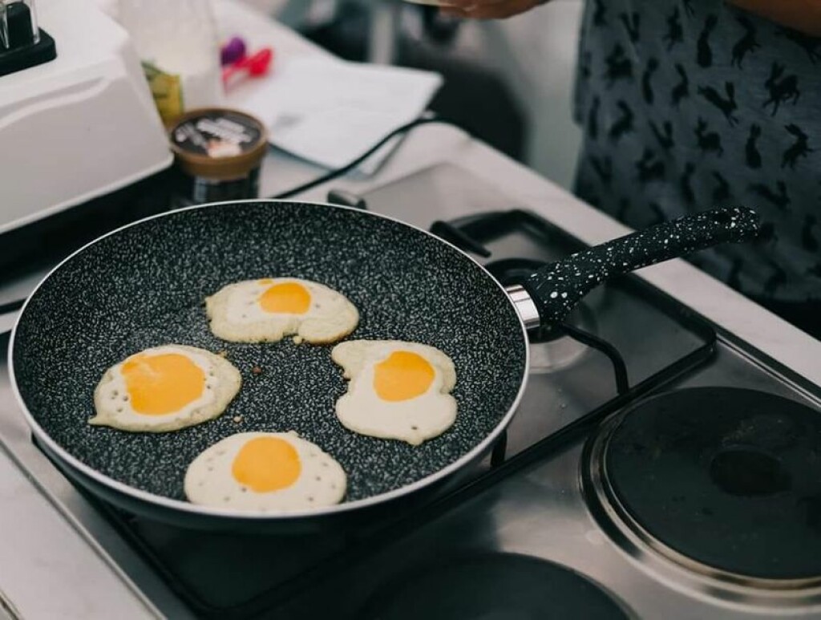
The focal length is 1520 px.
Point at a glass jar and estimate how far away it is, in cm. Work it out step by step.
Location: (216, 156)
Edge pixels: (184, 205), (244, 112)
Size in the image = sqrt((244 - 184)**2 + (205 - 112)**2) = 111 px
Real size ~ 7.4 cm
Distance from the camera = focal length * real size / size in the image = 1520 * 7.4 / 111 = 101.3 cm
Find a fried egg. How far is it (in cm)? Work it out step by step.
Location: (265, 474)
Edge pixels: (186, 472), (345, 477)
Size in the image = sqrt((345 - 186)**2 + (477 - 472)**2) = 159 px
Real size ~ 8.5 cm
Distance from the camera = focal length * real size / size in the image = 1520 * 8.5 / 159 = 81.3 cm
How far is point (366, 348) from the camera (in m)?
0.914
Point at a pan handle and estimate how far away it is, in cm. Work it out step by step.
Location: (633, 256)
Edge pixels: (529, 294), (754, 212)
Size in the image = sqrt((754 - 529)**2 + (294 - 212)**2) = 239 px
Real size ~ 14.0 cm
Distance from the camera = focal length * real size / size in the image = 1520 * 14.0 / 239 = 89.0 cm
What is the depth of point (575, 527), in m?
0.827
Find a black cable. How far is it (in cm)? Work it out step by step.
Location: (360, 158)
Edge pixels: (271, 197), (440, 118)
Size in the image = sqrt((440 - 271)**2 + (197 - 118)**2) = 187 px
Real size ~ 13.5 cm
Distance from the camera = focal length * real size / size in the image = 1520 * 13.5 / 187 = 109.7 cm
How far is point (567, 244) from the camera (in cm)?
102.1
